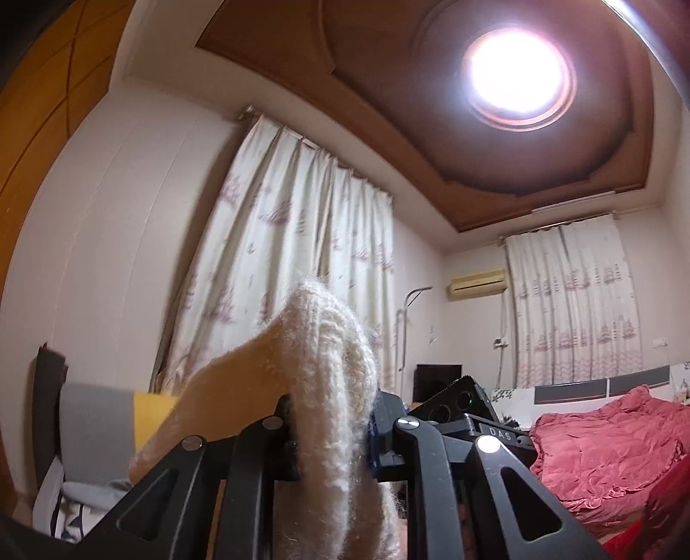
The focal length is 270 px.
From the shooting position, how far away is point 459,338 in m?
2.99

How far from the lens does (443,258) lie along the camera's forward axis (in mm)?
3369

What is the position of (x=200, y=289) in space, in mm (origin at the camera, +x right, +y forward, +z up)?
(-729, 1264, 56)

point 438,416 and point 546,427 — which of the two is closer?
point 438,416

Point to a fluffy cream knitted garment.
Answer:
[327,370]

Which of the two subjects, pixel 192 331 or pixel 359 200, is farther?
pixel 359 200

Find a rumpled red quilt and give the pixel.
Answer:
(603, 448)

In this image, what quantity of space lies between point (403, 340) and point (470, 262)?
5.162 feet

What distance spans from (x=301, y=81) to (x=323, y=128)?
1.521 feet

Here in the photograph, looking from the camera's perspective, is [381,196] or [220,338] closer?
[220,338]

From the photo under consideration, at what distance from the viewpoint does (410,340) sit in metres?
2.52

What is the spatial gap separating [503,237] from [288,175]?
2604 millimetres

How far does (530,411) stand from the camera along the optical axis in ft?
6.67

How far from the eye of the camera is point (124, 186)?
1051 mm

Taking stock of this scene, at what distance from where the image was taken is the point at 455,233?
9.627 feet

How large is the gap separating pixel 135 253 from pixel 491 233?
344.5 cm

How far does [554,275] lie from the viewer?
2181 millimetres

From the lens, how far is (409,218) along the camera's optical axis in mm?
2785

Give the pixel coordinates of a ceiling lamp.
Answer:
(518, 73)

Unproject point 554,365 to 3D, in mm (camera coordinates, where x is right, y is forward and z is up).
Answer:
(2219, 2013, -675)
